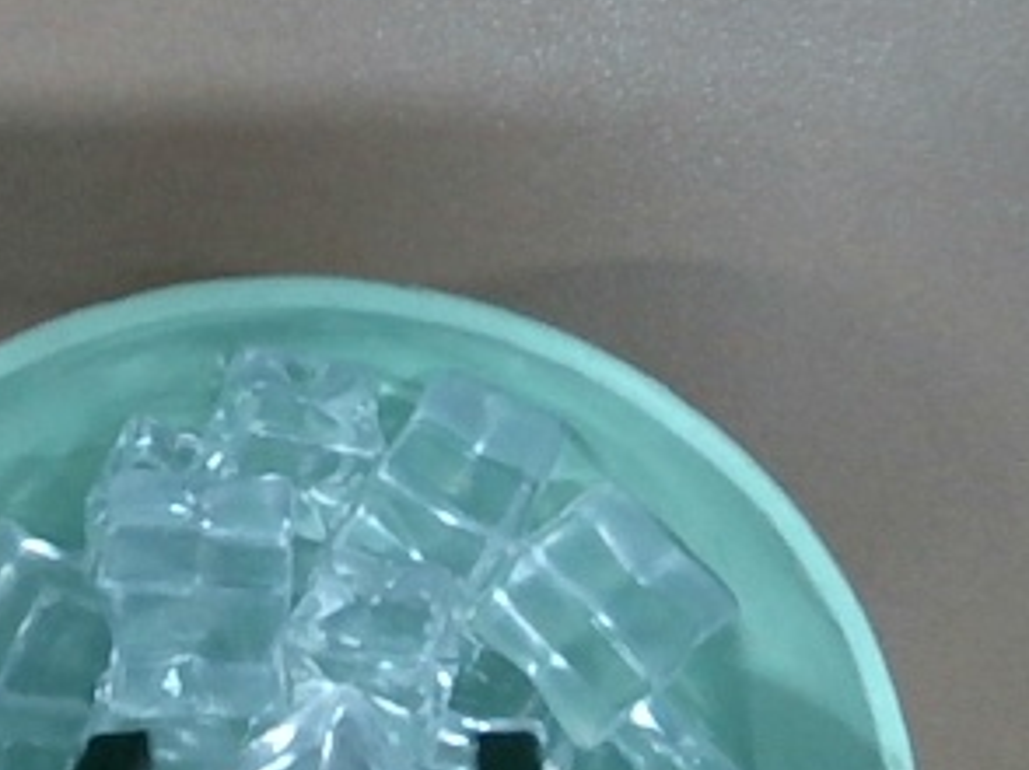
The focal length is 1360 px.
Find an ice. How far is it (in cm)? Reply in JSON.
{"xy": [596, 607], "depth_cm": 17.6}
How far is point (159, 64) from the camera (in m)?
0.189
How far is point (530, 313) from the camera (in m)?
0.194
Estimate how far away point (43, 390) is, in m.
0.164
